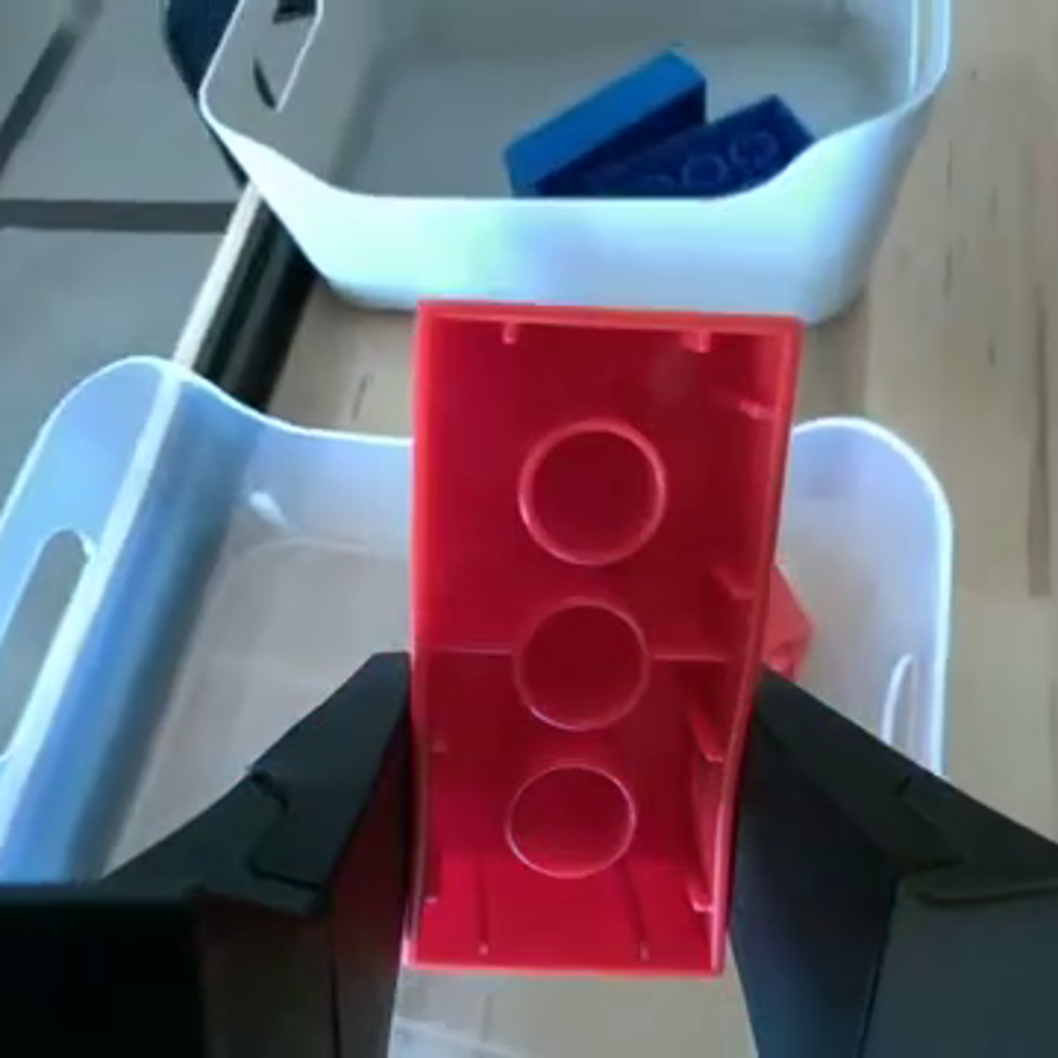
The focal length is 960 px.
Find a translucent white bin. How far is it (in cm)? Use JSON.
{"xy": [427, 77], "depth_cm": 34.7}
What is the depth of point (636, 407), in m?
0.082
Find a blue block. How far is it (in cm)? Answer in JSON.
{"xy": [650, 104], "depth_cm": 28.0}
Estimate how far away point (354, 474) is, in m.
0.255
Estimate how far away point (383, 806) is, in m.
0.076
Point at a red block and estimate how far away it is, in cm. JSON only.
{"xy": [603, 415], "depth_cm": 8.3}
